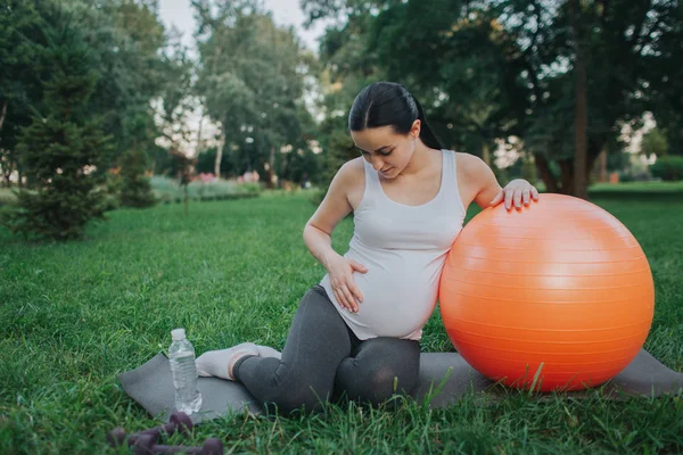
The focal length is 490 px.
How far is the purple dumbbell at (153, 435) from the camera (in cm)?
203.1
